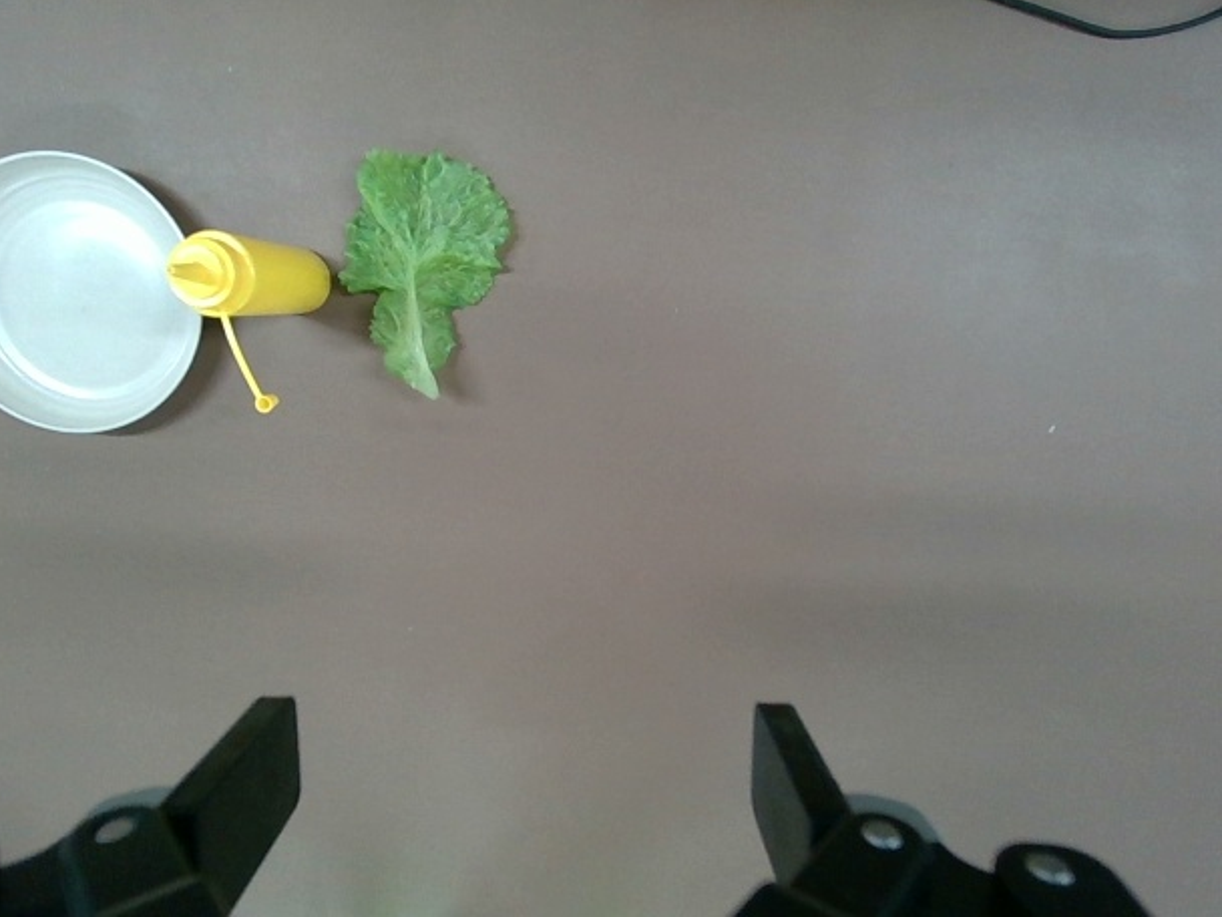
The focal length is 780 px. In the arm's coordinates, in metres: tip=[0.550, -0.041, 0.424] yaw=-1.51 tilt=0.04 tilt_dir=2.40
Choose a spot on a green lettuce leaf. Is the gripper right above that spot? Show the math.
Green lettuce leaf: pixel (429, 232)
Spot straight below the gripper: (582, 434)
Error right in the image ≈ -0.105 m
Error up in the image ≈ 0.147 m
Image right, in the arm's axes = (cos(yaw), sin(yaw)) = (cos(-1.51), sin(-1.51)) = (0.061, -0.998)
Image up, in the arm's axes = (-sin(yaw), cos(yaw)) = (0.998, 0.061)
Move = error right · image right + error up · image up = -0.105 · (0.061, -0.998) + 0.147 · (0.998, 0.061) = (0.140, 0.114) m
Goal = tip + move = (0.550, -0.041) + (0.140, 0.114) = (0.690, 0.073) m
Distance to move = √(0.140² + 0.114²) = 0.181 m
Lined up (within 0.02 m)? 0.181 ≥ 0.02, so no
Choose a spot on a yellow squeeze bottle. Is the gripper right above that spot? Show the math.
Yellow squeeze bottle: pixel (228, 274)
Spot straight below the gripper: (582, 434)
Error right in the image ≈ -0.190 m
Error up in the image ≈ 0.112 m
Image right, in the arm's axes = (cos(yaw), sin(yaw)) = (cos(-1.51), sin(-1.51)) = (0.061, -0.998)
Image up, in the arm's axes = (-sin(yaw), cos(yaw)) = (0.998, 0.061)
Move = error right · image right + error up · image up = -0.190 · (0.061, -0.998) + 0.112 · (0.998, 0.061) = (0.100, 0.196) m
Goal = tip + move = (0.550, -0.041) + (0.100, 0.196) = (0.650, 0.155) m
Distance to move = √(0.100² + 0.196²) = 0.220 m
Lined up (within 0.02 m)? 0.220 ≥ 0.02, so no
